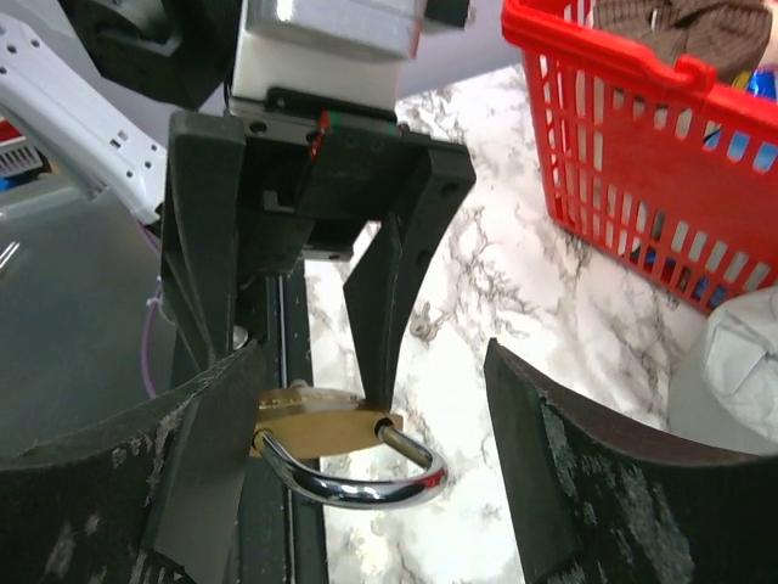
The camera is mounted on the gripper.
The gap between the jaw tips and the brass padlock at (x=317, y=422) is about 1.9 in.
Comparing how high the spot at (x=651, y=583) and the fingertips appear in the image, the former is lower.
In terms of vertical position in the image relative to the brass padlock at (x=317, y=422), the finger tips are further up.
